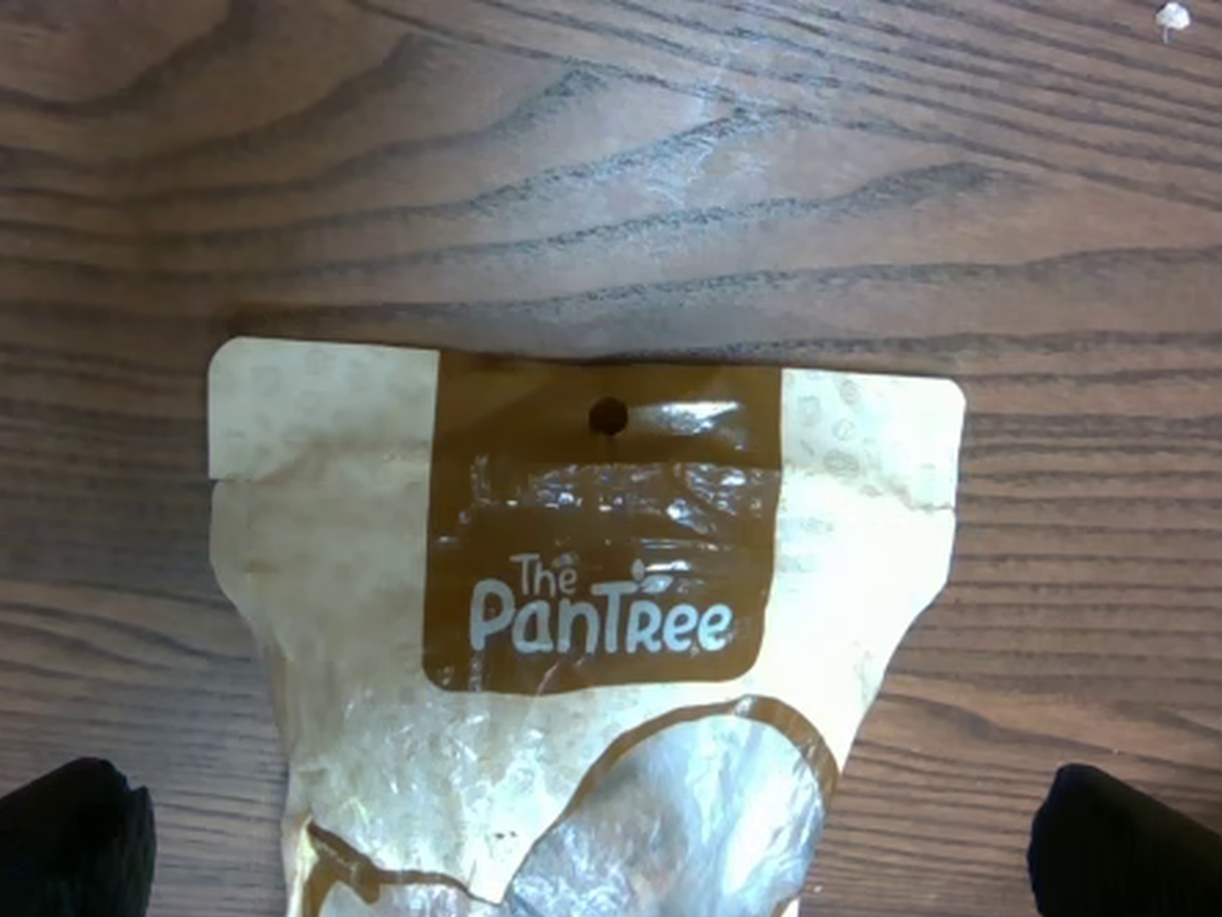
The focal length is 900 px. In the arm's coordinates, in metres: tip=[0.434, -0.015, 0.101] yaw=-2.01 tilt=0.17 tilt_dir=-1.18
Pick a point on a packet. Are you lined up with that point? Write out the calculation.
Packet: at (579, 568)
Where the gripper would land: (509, 538)
Offset right in the picture ≈ 0.013 m
Offset up in the picture ≈ -0.006 m
Picture right, in the arm's axes = (cos(yaw), sin(yaw)) = (cos(-2.01), sin(-2.01)) = (-0.425, -0.905)
Picture up, in the arm's axes = (-sin(yaw), cos(yaw)) = (0.905, -0.425)
Move = offset right * picture right + offset up * picture up = 0.013 * (-0.425, -0.905) + (-0.006) * (0.905, -0.425) = (-0.011, -0.009) m
Target = tip + move = (0.434, -0.015) + (-0.011, -0.009) = (0.423, -0.024) m
Length of the move = sqrt((-0.011)^2 + (-0.009)^2) = 0.014 m
Lined up (within 0.02 m)? 0.014 < 0.02, so yes
